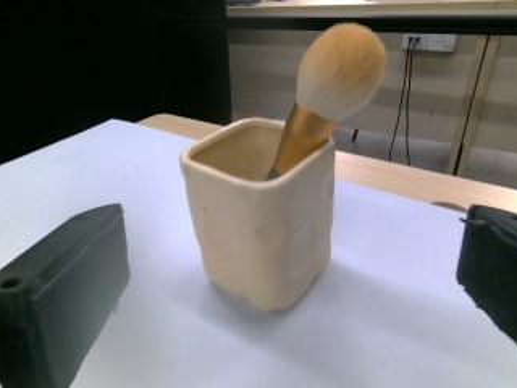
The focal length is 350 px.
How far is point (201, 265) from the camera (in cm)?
29.1
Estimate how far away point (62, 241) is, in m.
0.07
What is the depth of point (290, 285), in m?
0.23
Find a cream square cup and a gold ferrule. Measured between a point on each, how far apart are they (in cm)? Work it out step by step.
Cream square cup: pixel (262, 220), depth ≈ 19.5 cm
Gold ferrule: pixel (307, 130), depth ≈ 21.3 cm
Difference in the image plane ≈ 6.0 cm
Depth difference = 21.3 − 19.5 = 1.8 cm
Total distance = √(difference in the image plane² + depth difference²) = √(6.0² + 1.8²) = 6.3 cm
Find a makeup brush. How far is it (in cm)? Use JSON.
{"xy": [343, 60], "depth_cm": 18.7}
